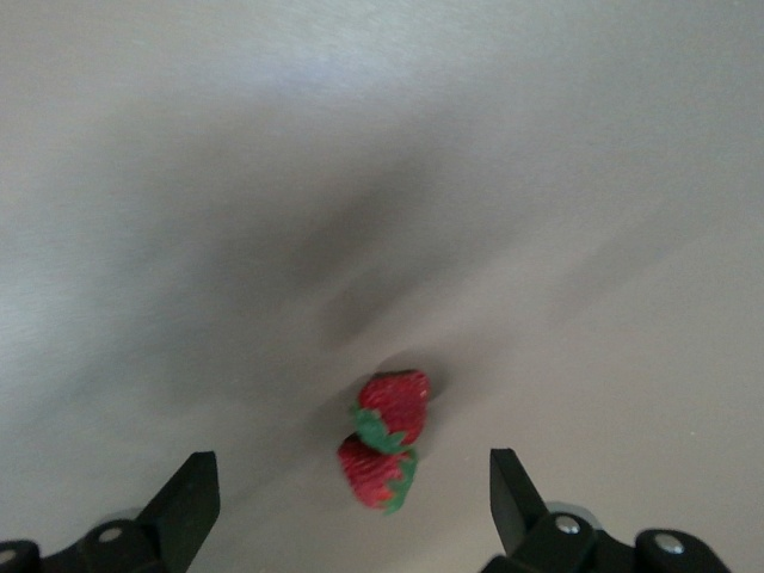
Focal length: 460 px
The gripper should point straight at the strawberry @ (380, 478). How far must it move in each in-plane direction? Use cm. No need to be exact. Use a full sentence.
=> To point right at the strawberry @ (380, 478), I need to shift 1 cm right and 3 cm down.
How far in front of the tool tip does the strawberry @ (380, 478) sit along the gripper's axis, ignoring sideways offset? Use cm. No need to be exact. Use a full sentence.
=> The gripper's remaining advance to be level with the strawberry @ (380, 478) is 4 cm.
